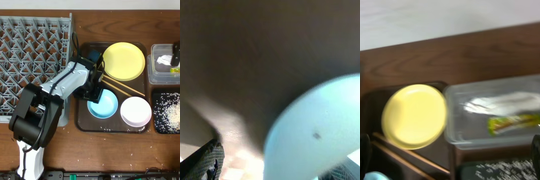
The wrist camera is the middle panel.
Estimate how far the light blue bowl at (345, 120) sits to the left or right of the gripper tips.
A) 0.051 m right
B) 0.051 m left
A
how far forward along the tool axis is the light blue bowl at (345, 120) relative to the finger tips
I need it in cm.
1.3 cm.
